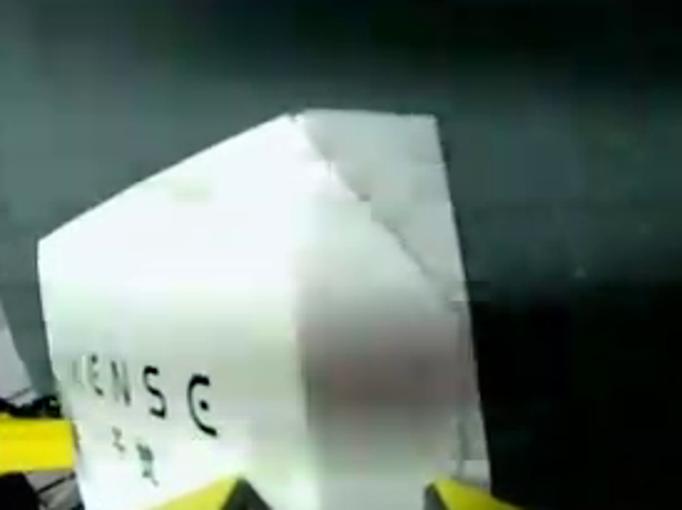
How much distance separates the camera from the box at 265,314 (cm)? Leave out the unit.
9.5

How much distance separates the camera from pixel 140,1 (cm)? Leave out the unit.
19.7

How much distance separates the camera from pixel 511,85 (cm)? Leave out the unit.
10.3

How much distance separates the camera from pixel 593,78 (cm)? Leave out the unit.
9.0

